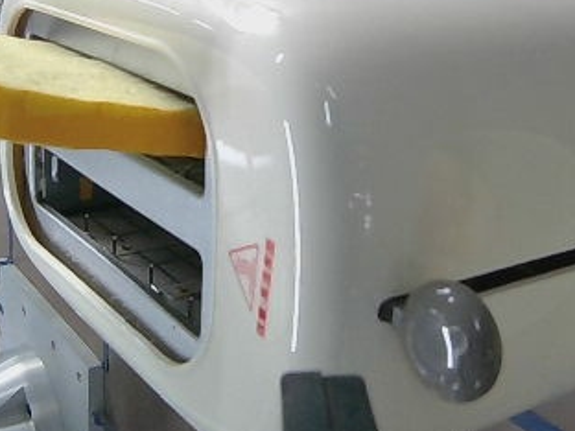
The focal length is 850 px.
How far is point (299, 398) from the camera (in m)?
0.146
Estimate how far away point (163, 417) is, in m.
0.642
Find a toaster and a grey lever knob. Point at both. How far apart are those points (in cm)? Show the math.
Toaster: at (454, 194), depth ≈ 18.8 cm
Grey lever knob: at (446, 326), depth ≈ 16.9 cm
Offset in the image plane ≈ 2.5 cm
Depth offset = 18.8 - 16.9 = 1.9 cm
Distance = sqrt(offset in the image plane^2 + depth offset^2) = sqrt(2.5^2 + 1.9^2) = 3.1 cm
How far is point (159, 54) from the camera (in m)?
0.232
